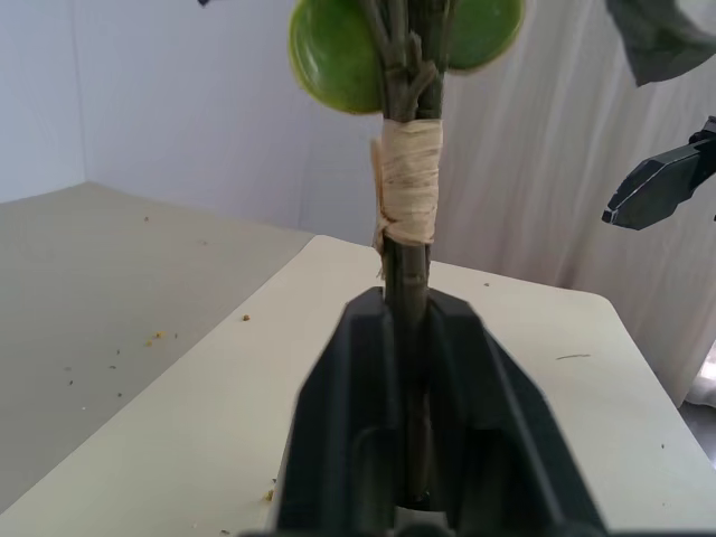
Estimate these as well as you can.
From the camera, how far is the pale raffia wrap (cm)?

8.4

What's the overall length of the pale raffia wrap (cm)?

2.3

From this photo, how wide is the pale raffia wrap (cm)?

1.2

